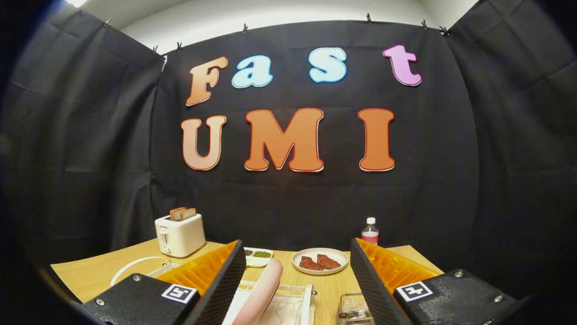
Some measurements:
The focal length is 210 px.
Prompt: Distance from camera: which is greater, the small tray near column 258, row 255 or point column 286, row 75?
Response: point column 286, row 75

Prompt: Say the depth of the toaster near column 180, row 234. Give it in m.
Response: 0.606

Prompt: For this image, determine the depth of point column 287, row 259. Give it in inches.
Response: 27.0

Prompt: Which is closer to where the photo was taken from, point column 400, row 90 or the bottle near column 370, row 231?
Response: bottle near column 370, row 231

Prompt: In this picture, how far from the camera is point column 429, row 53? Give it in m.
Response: 0.795

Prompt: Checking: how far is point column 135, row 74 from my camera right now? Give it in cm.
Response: 89.5

